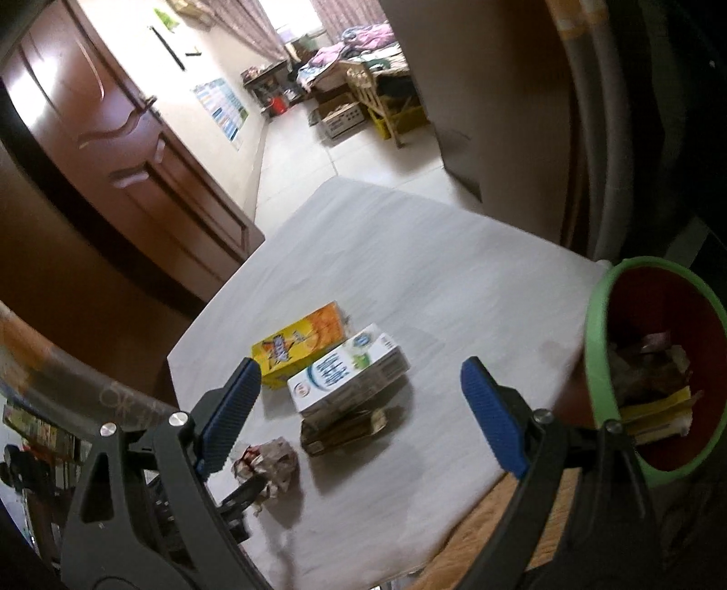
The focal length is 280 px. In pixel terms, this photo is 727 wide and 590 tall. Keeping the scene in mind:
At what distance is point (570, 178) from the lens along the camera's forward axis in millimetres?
254

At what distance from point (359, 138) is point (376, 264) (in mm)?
1679

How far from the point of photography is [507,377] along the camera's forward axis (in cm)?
22.7

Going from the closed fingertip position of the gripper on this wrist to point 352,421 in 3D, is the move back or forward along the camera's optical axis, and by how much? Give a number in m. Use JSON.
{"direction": "forward", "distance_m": 0.109}

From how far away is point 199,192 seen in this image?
0.936 metres

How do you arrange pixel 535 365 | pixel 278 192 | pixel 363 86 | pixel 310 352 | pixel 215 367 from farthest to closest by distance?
pixel 278 192, pixel 363 86, pixel 215 367, pixel 310 352, pixel 535 365

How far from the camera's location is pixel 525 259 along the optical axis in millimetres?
283

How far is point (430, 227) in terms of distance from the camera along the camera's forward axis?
1.215 ft

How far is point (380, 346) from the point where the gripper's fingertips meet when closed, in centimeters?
12.9

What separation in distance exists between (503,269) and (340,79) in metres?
2.134

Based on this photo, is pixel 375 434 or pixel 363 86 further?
pixel 363 86

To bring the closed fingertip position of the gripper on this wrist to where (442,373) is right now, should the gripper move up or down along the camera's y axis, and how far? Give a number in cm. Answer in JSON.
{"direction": "down", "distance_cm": 4.6}

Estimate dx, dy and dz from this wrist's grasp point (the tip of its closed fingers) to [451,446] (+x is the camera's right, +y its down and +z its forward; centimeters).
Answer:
(8.0, 10.5, 8.5)

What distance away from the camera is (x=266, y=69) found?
121.55 inches

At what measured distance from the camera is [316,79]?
166.3cm

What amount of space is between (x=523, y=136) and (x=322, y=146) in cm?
189.6

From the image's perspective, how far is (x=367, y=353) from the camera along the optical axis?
0.837ft

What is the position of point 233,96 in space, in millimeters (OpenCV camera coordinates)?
(-1451, -2188, 2349)

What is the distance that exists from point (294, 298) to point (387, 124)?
1356 millimetres

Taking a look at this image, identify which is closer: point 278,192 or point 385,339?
point 385,339

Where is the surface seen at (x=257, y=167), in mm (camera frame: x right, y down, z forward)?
(-918, -1072, 2163)

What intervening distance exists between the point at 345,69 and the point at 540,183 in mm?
1878

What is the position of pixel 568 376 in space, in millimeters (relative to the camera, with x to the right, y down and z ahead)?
(192, 81, 198)

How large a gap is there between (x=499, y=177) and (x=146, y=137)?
1.103 meters

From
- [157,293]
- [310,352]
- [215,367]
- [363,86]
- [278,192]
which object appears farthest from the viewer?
[278,192]

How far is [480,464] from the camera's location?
7.62 inches
